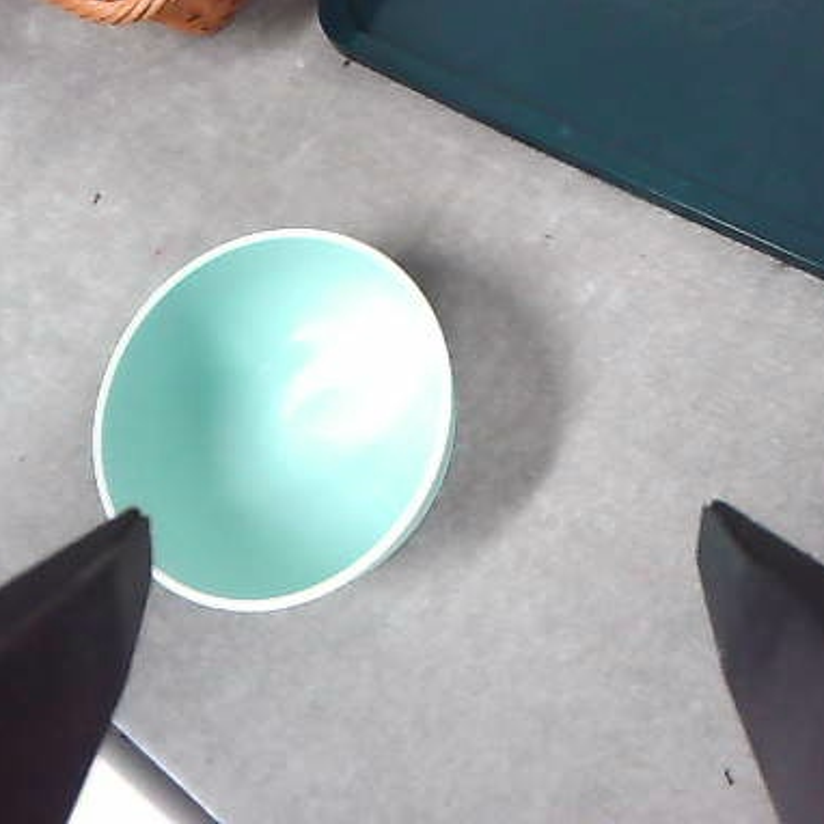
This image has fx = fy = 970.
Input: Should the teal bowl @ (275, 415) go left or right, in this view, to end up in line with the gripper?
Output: right
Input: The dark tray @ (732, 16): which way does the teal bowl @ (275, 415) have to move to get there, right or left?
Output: right
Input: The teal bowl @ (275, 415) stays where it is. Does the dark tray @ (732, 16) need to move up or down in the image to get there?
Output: down
